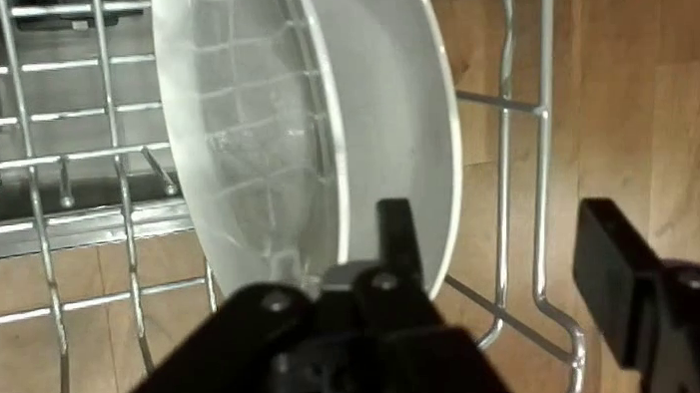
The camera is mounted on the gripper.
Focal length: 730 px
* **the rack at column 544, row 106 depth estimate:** 29.8 cm.
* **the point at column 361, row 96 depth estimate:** 28.1 cm.
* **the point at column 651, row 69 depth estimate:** 120.5 cm.
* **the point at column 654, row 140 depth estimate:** 124.1 cm.
